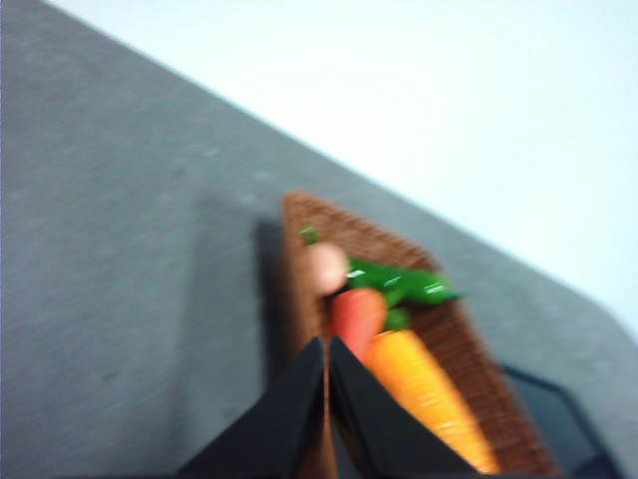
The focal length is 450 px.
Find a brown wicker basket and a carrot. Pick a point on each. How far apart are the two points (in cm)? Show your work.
Brown wicker basket: pixel (444, 328), depth: about 42.7 cm
Carrot: pixel (357, 318), depth: about 35.0 cm
Difference across the image: about 9.0 cm
Depth difference = 42.7 - 35.0 = 7.7 cm
Straight-line distance = sqrt(difference across the image^2 + depth difference^2) = sqrt(9.0^2 + 7.7^2) = 11.8 cm
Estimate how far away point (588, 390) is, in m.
0.636
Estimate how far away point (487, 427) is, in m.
0.353
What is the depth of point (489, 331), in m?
0.600
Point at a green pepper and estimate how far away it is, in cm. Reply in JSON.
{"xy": [411, 284], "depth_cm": 43.4}
